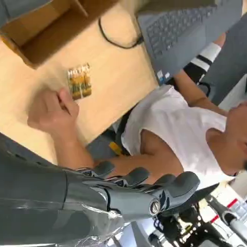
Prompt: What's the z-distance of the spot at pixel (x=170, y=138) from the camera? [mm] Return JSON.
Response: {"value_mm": 643}

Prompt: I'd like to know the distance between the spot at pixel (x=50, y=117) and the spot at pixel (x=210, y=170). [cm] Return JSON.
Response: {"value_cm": 44.6}

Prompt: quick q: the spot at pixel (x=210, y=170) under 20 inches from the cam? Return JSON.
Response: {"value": false}

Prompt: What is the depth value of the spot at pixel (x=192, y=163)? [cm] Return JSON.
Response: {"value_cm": 61.3}

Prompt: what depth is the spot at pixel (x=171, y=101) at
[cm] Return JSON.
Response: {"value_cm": 72.4}

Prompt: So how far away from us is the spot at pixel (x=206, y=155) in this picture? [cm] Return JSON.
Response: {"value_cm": 61.3}

